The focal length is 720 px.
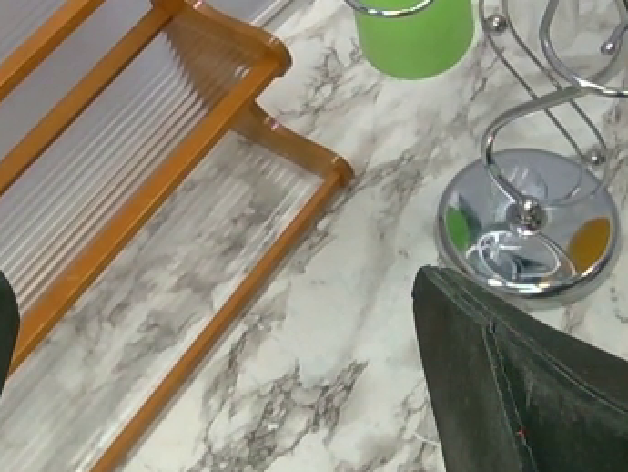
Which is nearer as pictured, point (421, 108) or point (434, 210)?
point (434, 210)

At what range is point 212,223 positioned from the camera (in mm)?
683

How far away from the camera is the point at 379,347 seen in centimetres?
59.9

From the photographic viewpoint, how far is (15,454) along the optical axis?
1.973ft

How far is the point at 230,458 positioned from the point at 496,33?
373 mm

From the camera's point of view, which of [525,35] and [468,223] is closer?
[525,35]

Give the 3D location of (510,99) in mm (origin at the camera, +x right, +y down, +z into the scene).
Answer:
(187, -131, 696)

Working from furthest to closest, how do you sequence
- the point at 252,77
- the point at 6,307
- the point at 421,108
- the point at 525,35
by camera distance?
the point at 421,108 > the point at 252,77 > the point at 525,35 > the point at 6,307

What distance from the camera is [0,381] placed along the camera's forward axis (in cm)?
13.6

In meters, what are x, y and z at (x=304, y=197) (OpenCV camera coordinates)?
(-0.010, -0.037, 0.680)

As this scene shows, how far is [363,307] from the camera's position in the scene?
2.027 feet

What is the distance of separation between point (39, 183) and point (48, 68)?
0.388 feet

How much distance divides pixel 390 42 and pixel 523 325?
1.300 ft

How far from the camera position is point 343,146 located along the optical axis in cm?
70.1

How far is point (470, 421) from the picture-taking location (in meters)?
0.120

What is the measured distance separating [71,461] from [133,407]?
0.220ft

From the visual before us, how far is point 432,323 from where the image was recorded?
0.464 feet

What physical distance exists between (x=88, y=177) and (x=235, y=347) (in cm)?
22.1

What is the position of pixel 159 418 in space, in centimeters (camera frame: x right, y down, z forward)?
(-13.0, 15.2, 59.8)

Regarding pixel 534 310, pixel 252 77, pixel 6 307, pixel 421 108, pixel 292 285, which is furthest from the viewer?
pixel 421 108

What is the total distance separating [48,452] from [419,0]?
0.467 metres

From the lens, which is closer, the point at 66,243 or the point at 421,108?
the point at 66,243

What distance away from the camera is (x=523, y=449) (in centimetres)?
9.9
